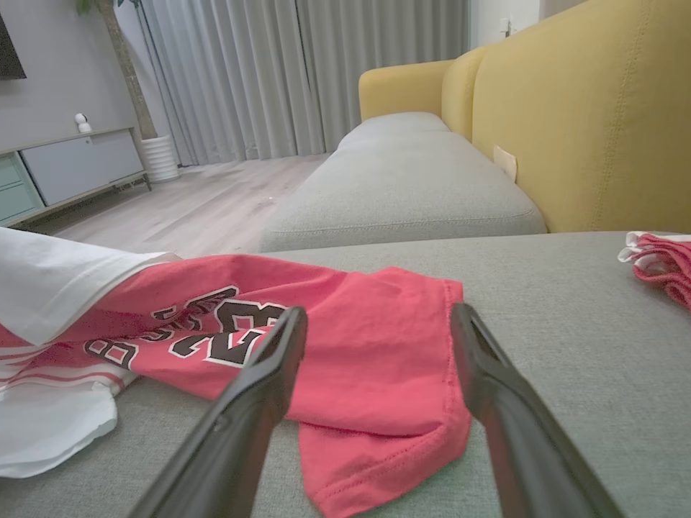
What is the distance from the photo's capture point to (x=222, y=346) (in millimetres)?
244

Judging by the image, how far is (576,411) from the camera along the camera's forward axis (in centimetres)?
18.5

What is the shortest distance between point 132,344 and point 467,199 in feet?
1.894

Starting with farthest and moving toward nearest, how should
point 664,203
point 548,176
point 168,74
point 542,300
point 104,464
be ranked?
point 168,74
point 548,176
point 664,203
point 542,300
point 104,464

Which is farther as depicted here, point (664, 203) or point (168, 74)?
point (168, 74)

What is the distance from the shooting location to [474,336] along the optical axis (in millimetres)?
88

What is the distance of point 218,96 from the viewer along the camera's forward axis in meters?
3.746

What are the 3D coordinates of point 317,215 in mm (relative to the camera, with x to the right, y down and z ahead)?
(-53, -83, 694)

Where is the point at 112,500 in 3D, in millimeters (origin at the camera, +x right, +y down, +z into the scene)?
(-125, 129, 184)

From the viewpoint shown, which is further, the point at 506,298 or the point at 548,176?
the point at 548,176

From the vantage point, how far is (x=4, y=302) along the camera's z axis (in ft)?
0.785

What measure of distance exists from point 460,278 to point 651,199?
0.392 metres

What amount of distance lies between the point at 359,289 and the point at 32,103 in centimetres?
322.9

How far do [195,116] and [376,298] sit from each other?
4216 millimetres

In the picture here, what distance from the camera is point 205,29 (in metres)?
3.511

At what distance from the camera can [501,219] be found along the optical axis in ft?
2.009

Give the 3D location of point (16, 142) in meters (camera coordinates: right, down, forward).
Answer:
(-2.078, -0.739, 2.372)

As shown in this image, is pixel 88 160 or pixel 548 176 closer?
pixel 548 176

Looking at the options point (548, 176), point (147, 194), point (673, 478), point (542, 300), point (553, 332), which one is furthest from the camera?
point (147, 194)

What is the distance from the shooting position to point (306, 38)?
3.415 metres

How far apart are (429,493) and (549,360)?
122 millimetres

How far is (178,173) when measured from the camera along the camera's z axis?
3490mm

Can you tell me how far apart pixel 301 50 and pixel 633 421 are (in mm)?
3896
